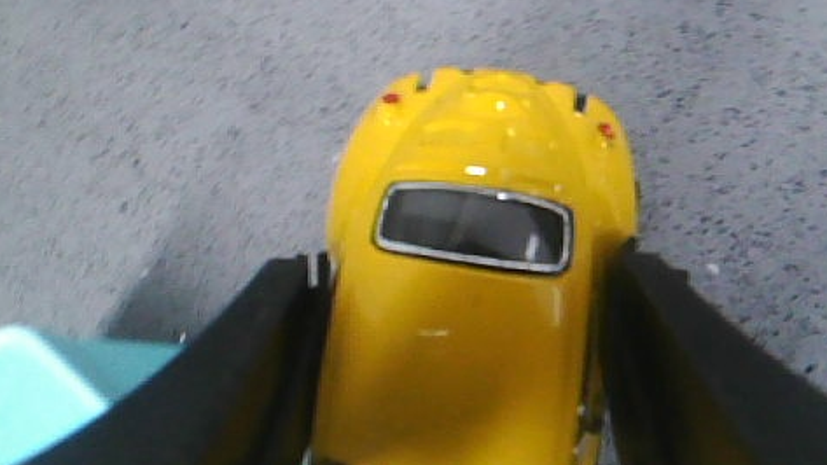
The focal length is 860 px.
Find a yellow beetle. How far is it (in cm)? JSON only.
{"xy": [481, 219], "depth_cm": 11.0}
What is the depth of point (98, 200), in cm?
36.7
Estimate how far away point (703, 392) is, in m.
0.083
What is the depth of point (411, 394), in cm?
10.6
